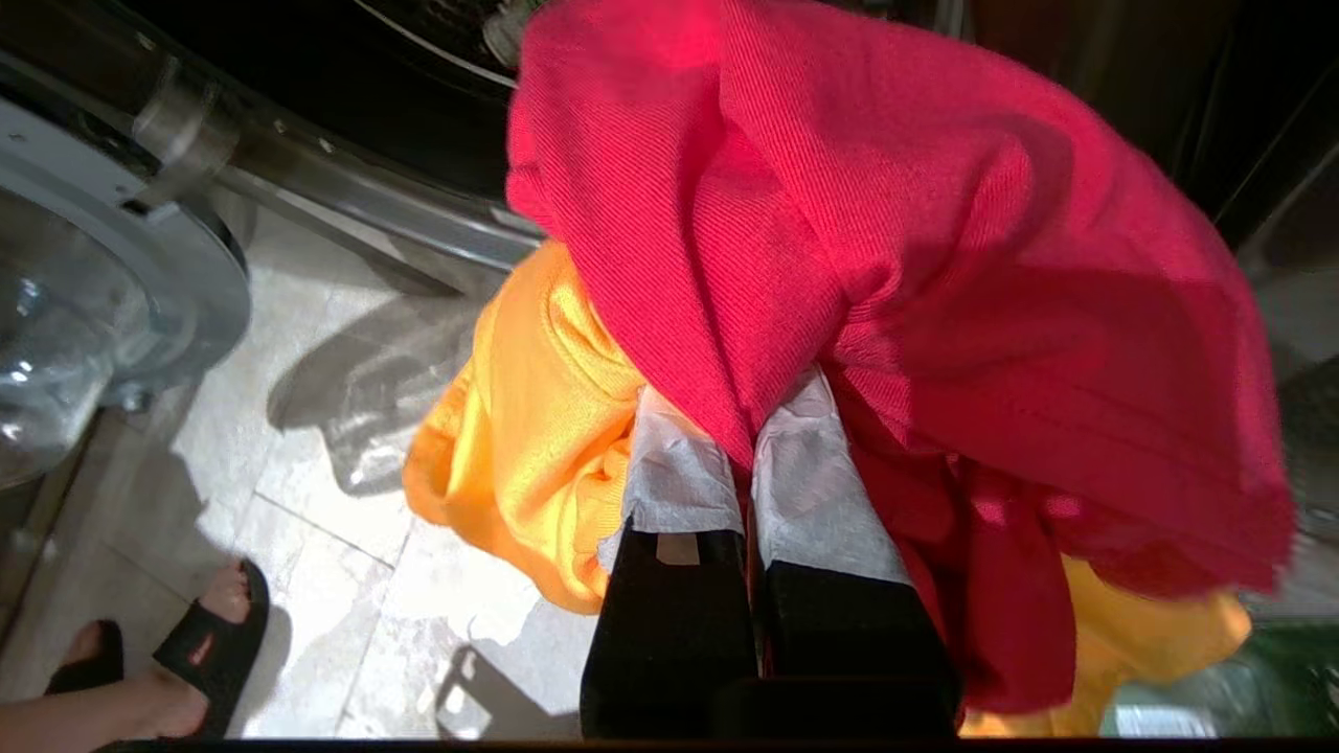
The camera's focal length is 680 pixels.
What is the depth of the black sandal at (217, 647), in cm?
94.1
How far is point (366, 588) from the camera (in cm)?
94.7
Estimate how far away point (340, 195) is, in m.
0.574
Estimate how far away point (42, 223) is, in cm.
47.3
